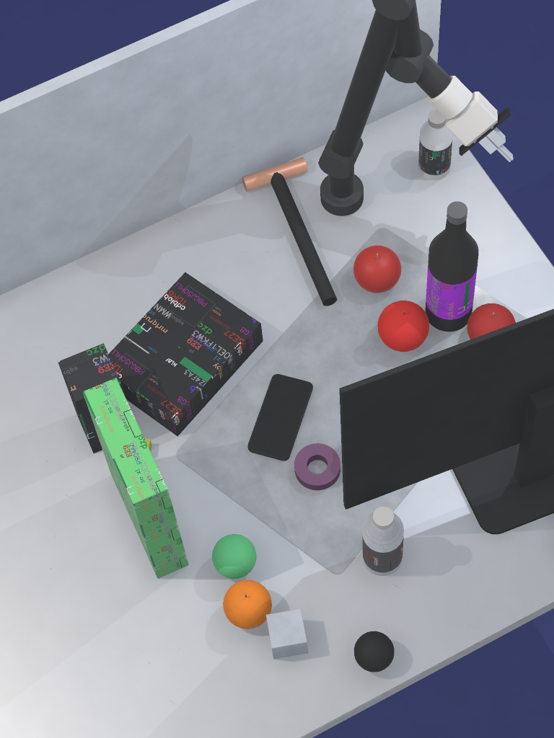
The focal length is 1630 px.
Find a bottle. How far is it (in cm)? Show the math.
Location: (451, 272)
Edges: (427, 264), (476, 267)
Apparent span = √((476 − 427)² + (267 − 264)²) = 49 px
True span ≈ 7.5 cm
Depth = focal length × true span ÷ apparent span = 1630 × 7.5 ÷ 49 = 249.5 cm
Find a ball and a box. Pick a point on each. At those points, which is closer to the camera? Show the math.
Ball: pixel (374, 651), depth ≈ 234.2 cm
Box: pixel (183, 352), depth ≈ 258.0 cm
Comparison: 234.2 < 258.0
Closer to the camera: ball
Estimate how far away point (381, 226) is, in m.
2.743
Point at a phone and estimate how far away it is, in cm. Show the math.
Location: (280, 417)
Edges: (260, 410), (300, 424)
Apparent span = √((300 − 260)² + (424 − 410)²) = 42 px
True span ≈ 6.8 cm
Depth = focal length × true span ÷ apparent span = 1630 × 6.8 ÷ 42 = 263.9 cm
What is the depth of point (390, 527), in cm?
233.7
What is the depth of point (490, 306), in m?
2.582
